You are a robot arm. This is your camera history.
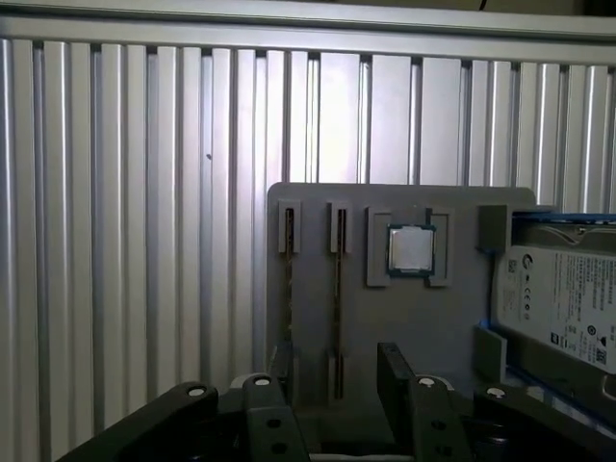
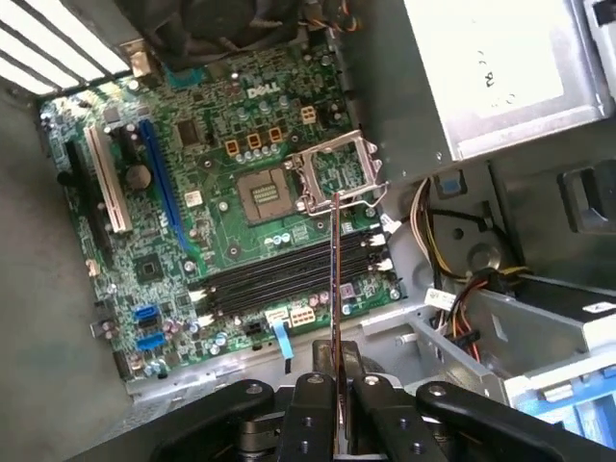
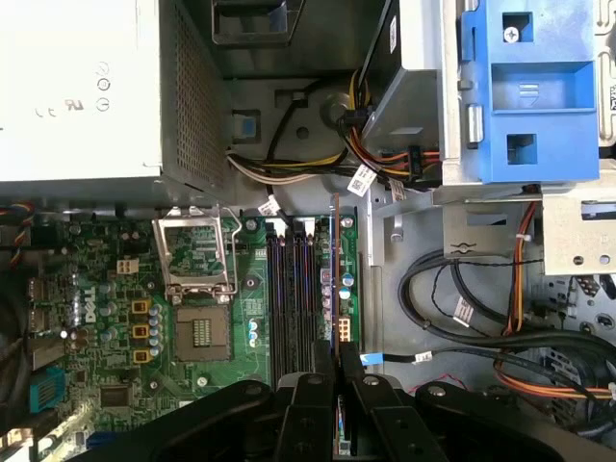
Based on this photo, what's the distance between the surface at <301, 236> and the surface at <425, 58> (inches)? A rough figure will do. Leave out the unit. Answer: 6
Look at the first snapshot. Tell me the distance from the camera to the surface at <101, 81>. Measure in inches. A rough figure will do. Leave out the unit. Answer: 11
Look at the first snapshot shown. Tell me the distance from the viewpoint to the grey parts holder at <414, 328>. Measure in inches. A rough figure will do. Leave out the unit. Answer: 11
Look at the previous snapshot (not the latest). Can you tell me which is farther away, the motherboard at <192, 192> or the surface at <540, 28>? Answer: motherboard at <192, 192>
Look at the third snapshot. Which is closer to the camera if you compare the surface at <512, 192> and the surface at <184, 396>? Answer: surface at <512, 192>
